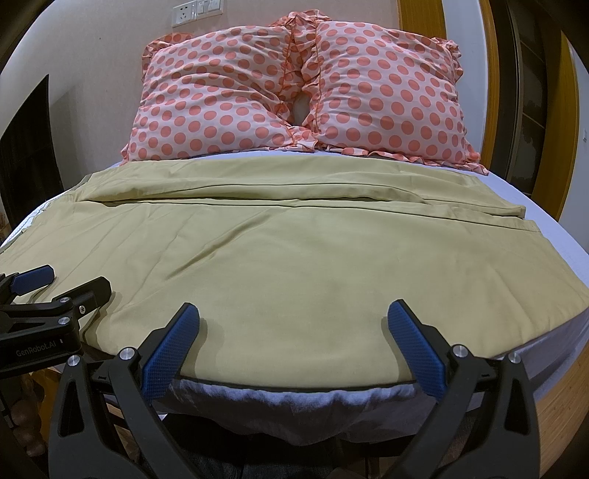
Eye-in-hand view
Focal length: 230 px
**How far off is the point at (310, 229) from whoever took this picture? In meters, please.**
0.186 m or so.

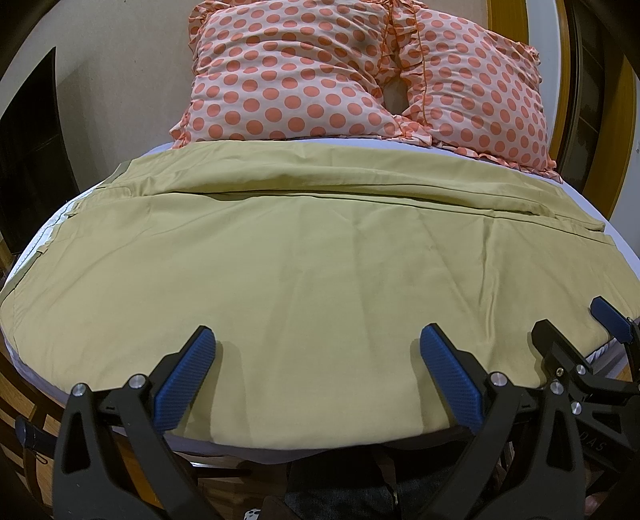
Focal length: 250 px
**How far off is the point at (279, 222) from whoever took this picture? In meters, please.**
0.187 m or so.

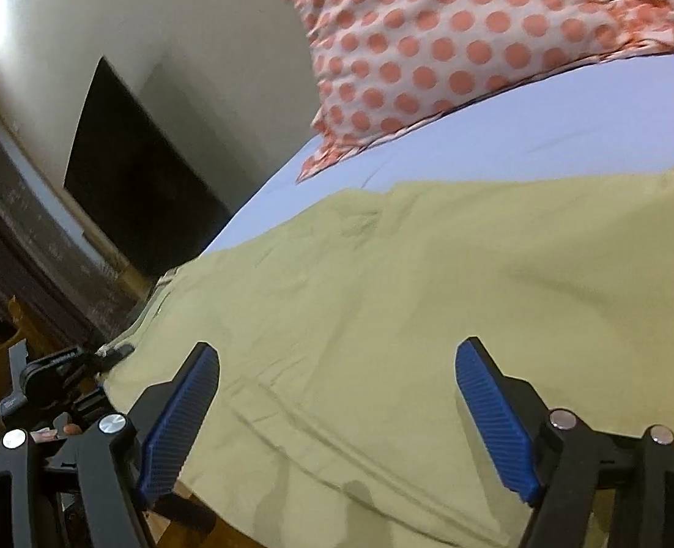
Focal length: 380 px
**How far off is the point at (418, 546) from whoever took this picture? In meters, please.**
0.103 m or so.

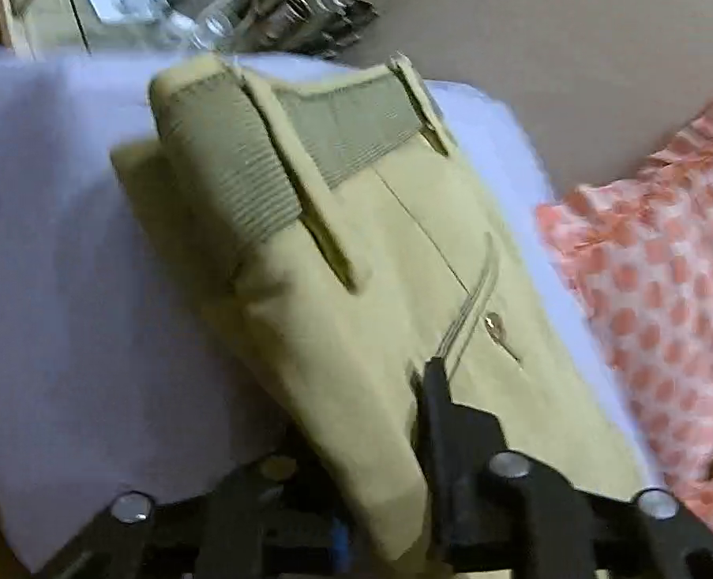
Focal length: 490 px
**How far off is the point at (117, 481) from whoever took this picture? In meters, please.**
0.080 m or so.

